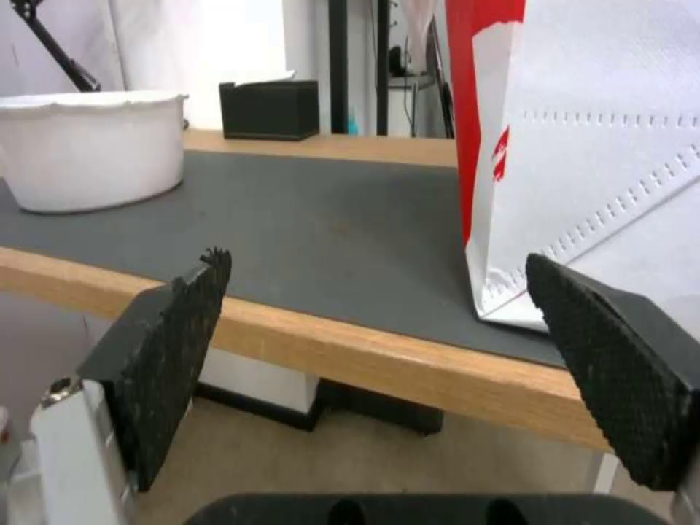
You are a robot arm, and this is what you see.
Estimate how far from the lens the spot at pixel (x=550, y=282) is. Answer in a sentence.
The distance between the lens and the spot at pixel (x=550, y=282) is 11.2 cm.
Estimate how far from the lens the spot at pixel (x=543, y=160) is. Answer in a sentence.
The distance between the lens and the spot at pixel (x=543, y=160) is 20.7 cm.
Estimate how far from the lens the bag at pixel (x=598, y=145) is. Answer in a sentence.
The distance between the lens and the bag at pixel (x=598, y=145) is 19.3 cm.
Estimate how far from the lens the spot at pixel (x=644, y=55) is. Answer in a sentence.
The distance between the lens and the spot at pixel (x=644, y=55) is 17.7 cm.
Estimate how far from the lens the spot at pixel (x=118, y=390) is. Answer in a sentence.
The distance between the lens and the spot at pixel (x=118, y=390) is 7.2 cm.
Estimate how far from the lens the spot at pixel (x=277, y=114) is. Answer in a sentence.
The distance between the lens and the spot at pixel (x=277, y=114) is 80.2 cm.
